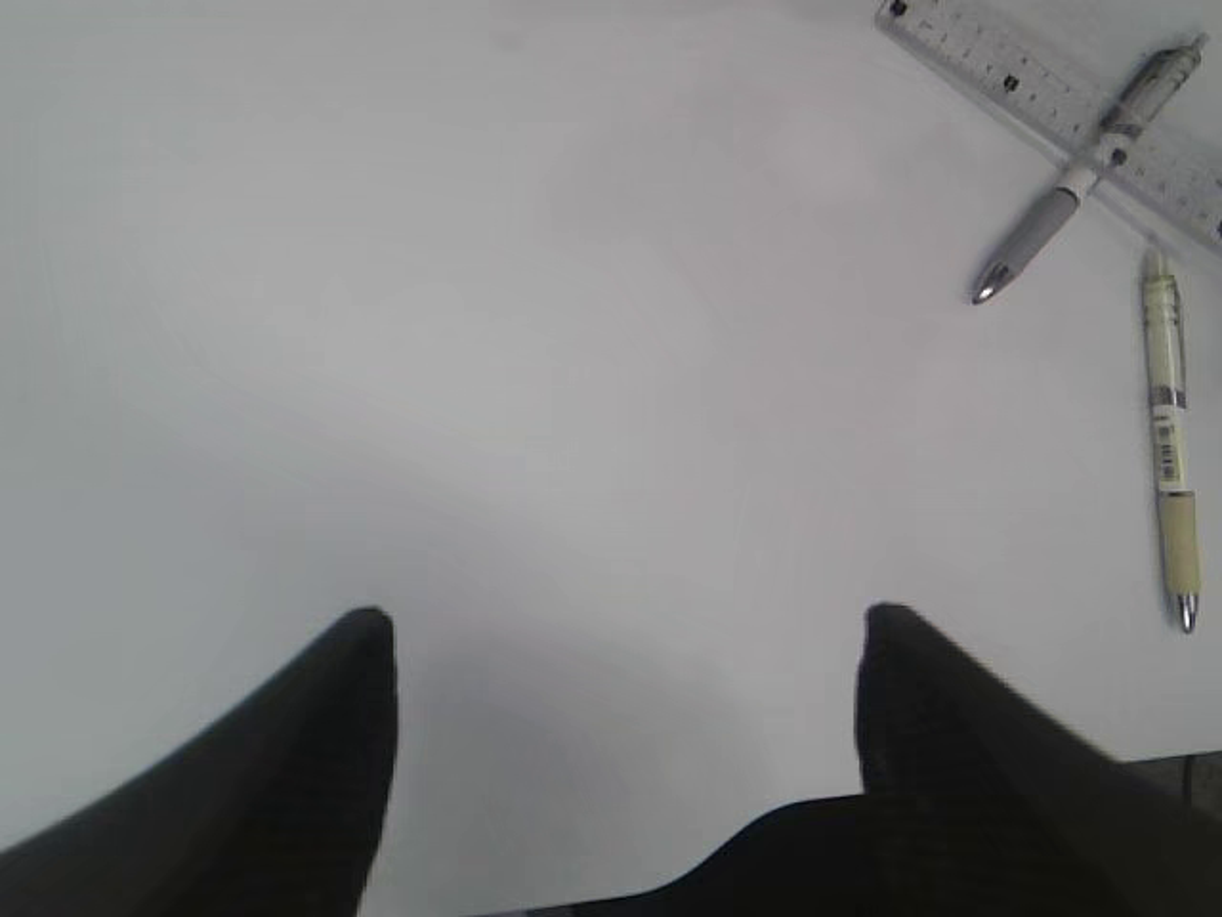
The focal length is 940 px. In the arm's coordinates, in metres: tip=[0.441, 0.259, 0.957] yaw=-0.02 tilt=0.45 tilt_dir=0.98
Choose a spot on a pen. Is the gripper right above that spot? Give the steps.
Pen: at (1173, 65)
Spot straight below the gripper: (477, 531)
Error right in the picture ≈ 0.257 m
Error up in the picture ≈ 0.169 m
Picture right, in the arm's axes = (cos(yaw), sin(yaw)) = (cos(-0.02), sin(-0.02)) = (1.000, -0.020)
Picture up, in the arm's axes = (-sin(yaw), cos(yaw)) = (0.020, 1.000)
Move = error right × picture right + error up × picture up = 0.257 × (1.000, -0.020) + 0.169 × (0.020, 1.000) = (0.260, 0.164) m
Goal = tip + move = (0.441, 0.259) + (0.260, 0.164) = (0.701, 0.423) m
Distance to move = √(0.260² + 0.164²) = 0.307 m
Lined up (within 0.02 m)? 0.307 ≥ 0.02, so no
